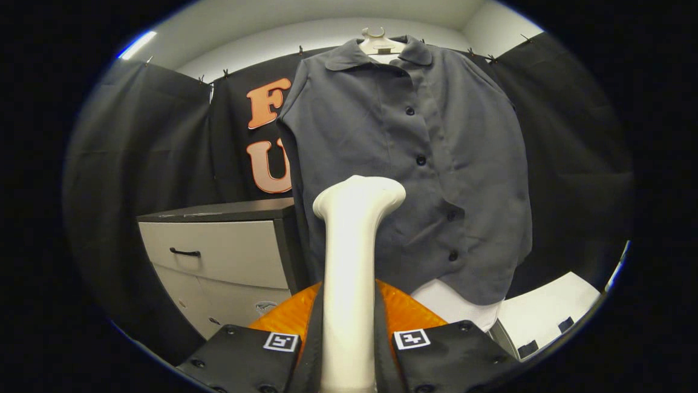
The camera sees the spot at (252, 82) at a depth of 97 cm.
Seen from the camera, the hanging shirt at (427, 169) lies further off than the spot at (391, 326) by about 22 cm.
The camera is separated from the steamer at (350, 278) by 11 cm.
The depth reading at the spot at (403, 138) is 30 cm.
